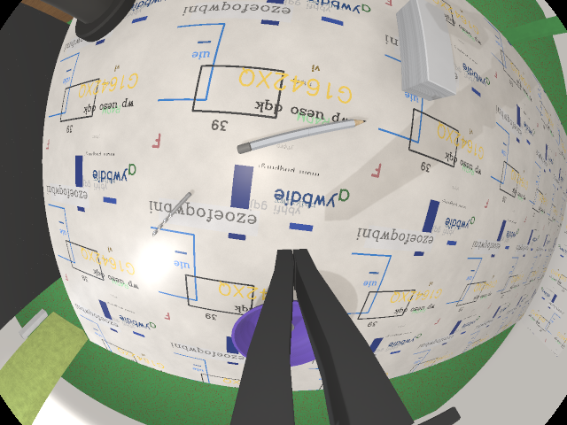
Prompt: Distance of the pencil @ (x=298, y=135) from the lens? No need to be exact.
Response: approx. 16 centimetres

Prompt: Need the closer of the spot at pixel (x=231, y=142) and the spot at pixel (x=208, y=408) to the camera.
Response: the spot at pixel (x=231, y=142)

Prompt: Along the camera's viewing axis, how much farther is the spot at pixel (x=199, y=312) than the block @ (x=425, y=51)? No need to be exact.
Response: approx. 10 centimetres

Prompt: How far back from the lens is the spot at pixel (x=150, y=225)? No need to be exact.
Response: approx. 18 centimetres

